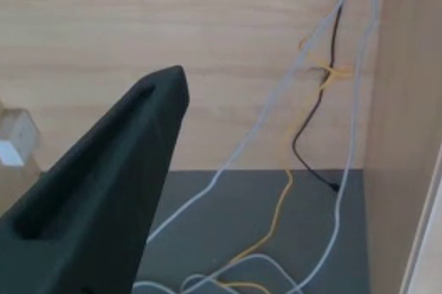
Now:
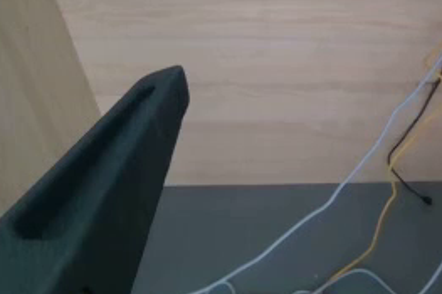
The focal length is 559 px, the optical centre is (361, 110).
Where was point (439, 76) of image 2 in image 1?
[329, 61]
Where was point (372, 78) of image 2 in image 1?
[262, 63]
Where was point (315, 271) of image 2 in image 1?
[213, 255]
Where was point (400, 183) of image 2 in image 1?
[306, 171]
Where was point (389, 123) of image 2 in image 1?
[288, 109]
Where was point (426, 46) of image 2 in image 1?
[309, 31]
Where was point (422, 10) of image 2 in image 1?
out of view
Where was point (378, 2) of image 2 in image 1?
out of view
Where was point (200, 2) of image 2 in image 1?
out of view
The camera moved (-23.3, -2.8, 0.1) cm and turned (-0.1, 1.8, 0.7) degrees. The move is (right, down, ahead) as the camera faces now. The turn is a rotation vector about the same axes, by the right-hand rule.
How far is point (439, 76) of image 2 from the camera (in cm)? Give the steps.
In image 1: (329, 61)
Lens distortion: small
With the camera's turn undone = (329, 61) rotated by (0.1, -1.8, -0.7) degrees = (311, 60)
Parallax in x = 311 - 439 = -128 px
Pixels from centre = 311 - 361 = -50 px
Depth = (focal length * move right - pixels from centre * move ahead) / parallax = (559 * (-23.3) - (-50) * 0.1) / (-128) = (-13024.7 - (-5)) / (-128) = -13019.7 / (-128) = 101.7 cm
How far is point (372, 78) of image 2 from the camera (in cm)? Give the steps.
In image 1: (262, 63)
Lens distortion: small
With the camera's turn undone = (262, 63) rotated by (0.1, -1.8, -0.7) degrees = (243, 63)
Parallax in x = 243 - 372 = -129 px
Pixels from centre = 243 - 361 = -118 px
Depth = (focal length * move right - pixels from centre * move ahead) / parallax = (559 * (-23.3) - (-118) * 0.1) / (-129) = (-13024.7 - (-11.8)) / (-129) = -13012.9 / (-129) = 100.9 cm
